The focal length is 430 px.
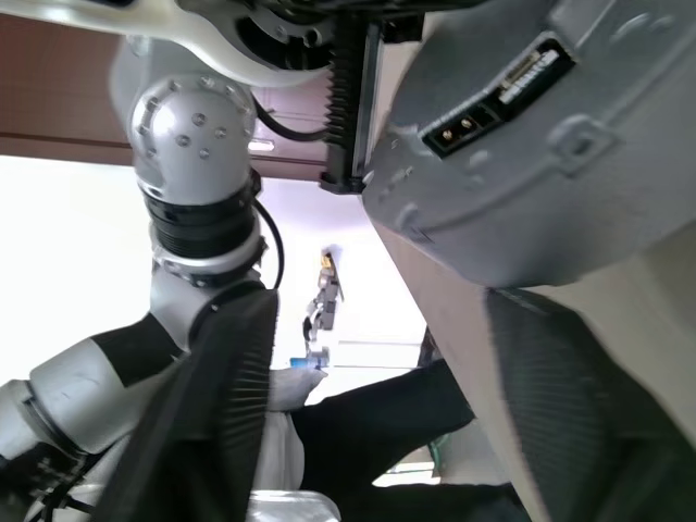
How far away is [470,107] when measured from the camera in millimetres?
76

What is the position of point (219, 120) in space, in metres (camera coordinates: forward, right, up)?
(0.184, -0.053, 0.061)

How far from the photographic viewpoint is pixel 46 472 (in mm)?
218

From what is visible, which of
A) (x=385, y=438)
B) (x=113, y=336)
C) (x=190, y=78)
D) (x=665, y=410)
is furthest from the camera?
(x=385, y=438)

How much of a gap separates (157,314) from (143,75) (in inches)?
5.38

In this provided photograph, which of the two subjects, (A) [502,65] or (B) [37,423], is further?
(B) [37,423]

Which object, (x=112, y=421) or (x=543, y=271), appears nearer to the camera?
(x=543, y=271)

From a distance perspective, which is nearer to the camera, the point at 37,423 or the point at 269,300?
the point at 269,300

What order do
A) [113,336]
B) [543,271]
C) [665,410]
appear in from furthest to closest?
[113,336]
[543,271]
[665,410]

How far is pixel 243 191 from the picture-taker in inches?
8.60

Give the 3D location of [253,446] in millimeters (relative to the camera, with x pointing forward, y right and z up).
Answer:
(76, -16, -33)

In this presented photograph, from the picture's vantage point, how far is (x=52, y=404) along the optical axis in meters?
0.216

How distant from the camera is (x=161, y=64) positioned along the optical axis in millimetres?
169

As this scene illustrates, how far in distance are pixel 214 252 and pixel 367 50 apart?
151 mm

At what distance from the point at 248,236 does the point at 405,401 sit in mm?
806

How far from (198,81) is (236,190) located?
0.055 metres

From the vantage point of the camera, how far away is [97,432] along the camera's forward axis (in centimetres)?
22.4

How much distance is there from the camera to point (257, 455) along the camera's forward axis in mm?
77

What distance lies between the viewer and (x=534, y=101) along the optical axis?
0.068 metres

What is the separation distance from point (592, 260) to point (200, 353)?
0.073m

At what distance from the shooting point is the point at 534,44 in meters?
0.069

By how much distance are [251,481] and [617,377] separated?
62mm

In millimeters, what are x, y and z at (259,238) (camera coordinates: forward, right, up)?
(245, -48, 13)
